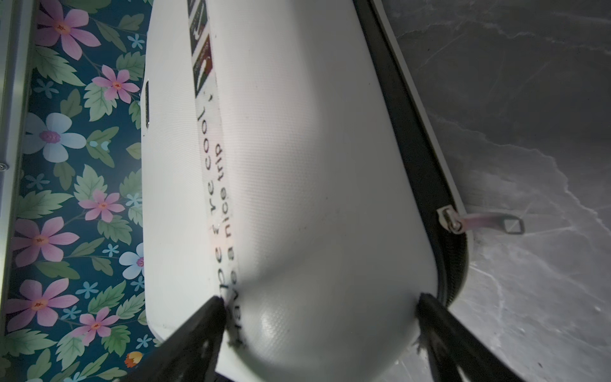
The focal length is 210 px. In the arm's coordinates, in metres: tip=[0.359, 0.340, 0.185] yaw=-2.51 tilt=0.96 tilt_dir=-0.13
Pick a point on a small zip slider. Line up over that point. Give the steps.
Small zip slider: at (506, 223)
Where the gripper would land: (316, 307)
Offset right in the image ≈ 0.052 m
Offset up in the image ≈ 0.031 m
Image right, in the arm's axes = (cos(yaw), sin(yaw)) = (cos(-2.51), sin(-2.51)) = (-0.807, -0.590)
Image up, in the arm's axes = (-sin(yaw), cos(yaw)) = (0.590, -0.807)
Move = offset right × image right + offset up × image up = 0.052 × (-0.807, -0.590) + 0.031 × (0.590, -0.807) = (-0.024, -0.056) m
Goal = tip + move = (0.359, 0.340) + (-0.024, -0.056) = (0.335, 0.284) m
Length of the move = √((-0.024)² + (-0.056)²) = 0.061 m
Already lined up (within 0.02 m)? 0.061 ≥ 0.02, so no
